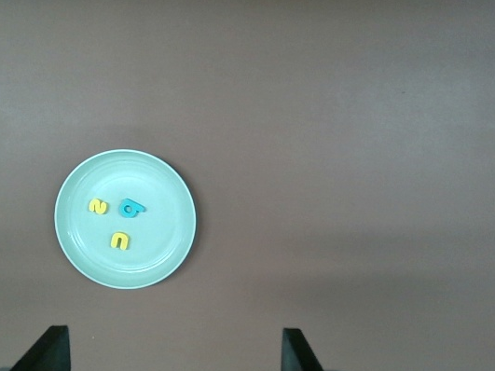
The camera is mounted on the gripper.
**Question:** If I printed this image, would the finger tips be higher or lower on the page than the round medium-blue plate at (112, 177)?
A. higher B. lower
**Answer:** B

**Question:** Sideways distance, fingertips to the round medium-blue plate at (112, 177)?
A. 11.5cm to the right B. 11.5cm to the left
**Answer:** B

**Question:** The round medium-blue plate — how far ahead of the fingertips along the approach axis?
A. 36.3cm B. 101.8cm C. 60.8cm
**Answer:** A

